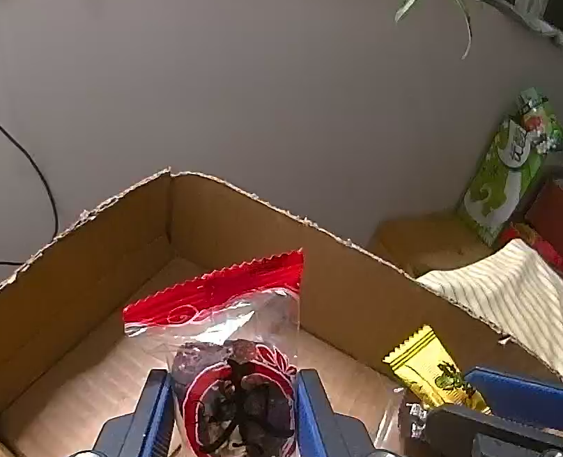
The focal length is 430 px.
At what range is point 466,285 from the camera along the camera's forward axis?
0.291 m

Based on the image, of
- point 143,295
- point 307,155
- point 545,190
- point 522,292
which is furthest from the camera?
point 545,190

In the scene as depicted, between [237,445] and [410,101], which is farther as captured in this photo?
[410,101]

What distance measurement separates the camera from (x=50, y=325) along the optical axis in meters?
0.178

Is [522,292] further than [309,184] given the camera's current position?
No

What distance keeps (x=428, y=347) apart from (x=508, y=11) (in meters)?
0.642

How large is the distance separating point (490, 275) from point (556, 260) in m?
0.528

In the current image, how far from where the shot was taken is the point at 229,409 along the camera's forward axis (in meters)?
0.098

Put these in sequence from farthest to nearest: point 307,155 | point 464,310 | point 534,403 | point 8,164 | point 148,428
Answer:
point 307,155, point 8,164, point 464,310, point 534,403, point 148,428

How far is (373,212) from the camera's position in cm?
73.9

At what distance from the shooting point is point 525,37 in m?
0.602

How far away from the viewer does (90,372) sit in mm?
189

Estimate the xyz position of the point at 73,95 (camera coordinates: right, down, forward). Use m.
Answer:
(-0.203, -0.138, 0.378)

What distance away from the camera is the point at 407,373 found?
5.64 inches

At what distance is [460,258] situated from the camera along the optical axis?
0.756 m

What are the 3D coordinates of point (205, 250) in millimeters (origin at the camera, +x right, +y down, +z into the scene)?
(-44, 13, 248)

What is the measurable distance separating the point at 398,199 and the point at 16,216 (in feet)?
1.984

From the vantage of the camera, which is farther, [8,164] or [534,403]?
[8,164]

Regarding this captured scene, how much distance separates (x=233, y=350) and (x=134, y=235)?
0.136m

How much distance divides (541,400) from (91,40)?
0.430 metres

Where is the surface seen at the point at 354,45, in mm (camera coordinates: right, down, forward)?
(94, -228, 495)

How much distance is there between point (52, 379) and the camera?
0.590 ft

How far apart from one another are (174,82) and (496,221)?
25.62 inches
